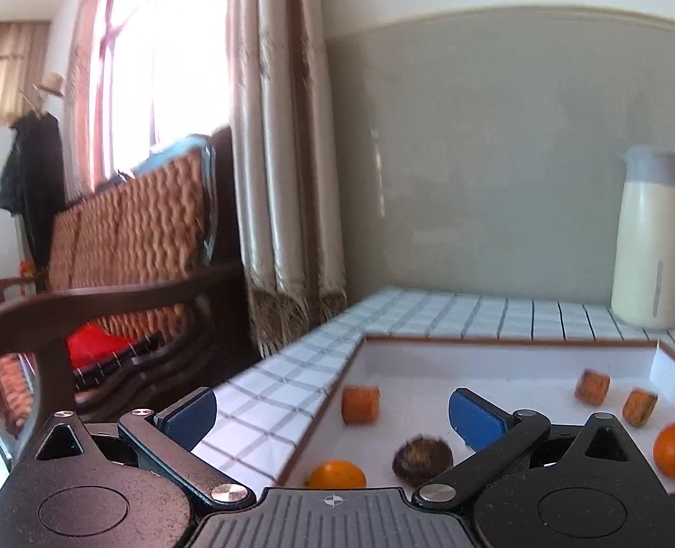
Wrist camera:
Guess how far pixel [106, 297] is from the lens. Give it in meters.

It's roughly 0.481 m from the lens.

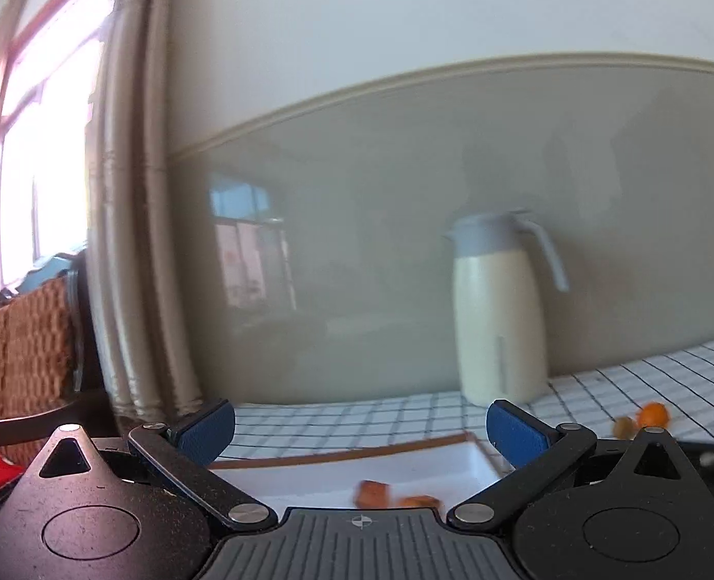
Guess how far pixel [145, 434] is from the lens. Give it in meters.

It's roughly 0.085 m from the lens.

